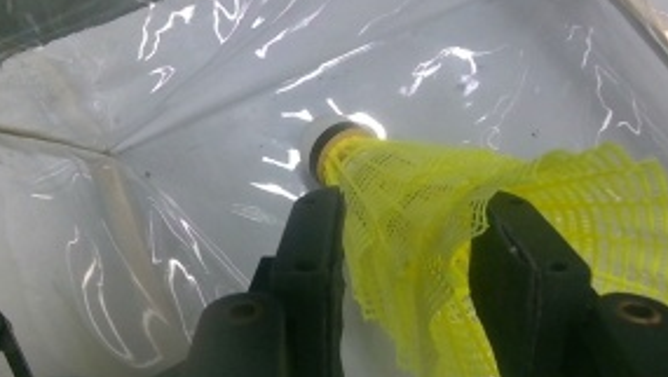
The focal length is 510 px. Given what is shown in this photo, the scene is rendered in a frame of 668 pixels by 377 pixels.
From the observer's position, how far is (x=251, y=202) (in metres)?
0.21

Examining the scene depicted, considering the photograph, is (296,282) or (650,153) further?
(650,153)

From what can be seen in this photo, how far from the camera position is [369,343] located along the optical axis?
186mm

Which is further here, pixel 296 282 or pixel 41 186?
pixel 41 186

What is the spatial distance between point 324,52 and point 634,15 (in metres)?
0.14

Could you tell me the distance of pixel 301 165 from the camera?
213 mm

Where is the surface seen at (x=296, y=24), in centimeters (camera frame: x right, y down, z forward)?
(-1.7, -7.5, 23.6)

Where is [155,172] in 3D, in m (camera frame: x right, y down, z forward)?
(-0.074, -0.007, 0.216)

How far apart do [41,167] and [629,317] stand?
0.750 ft

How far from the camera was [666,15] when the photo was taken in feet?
0.73

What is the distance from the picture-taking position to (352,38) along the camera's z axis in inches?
9.11

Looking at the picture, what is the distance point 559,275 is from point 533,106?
0.529ft

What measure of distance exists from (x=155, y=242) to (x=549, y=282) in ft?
0.54

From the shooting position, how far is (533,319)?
73 mm

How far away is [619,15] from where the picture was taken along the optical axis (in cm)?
22.6

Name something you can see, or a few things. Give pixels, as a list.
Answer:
- yellow mesh shuttlecock (573, 223)

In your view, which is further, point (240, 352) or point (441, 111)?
point (441, 111)

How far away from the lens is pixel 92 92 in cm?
23.2
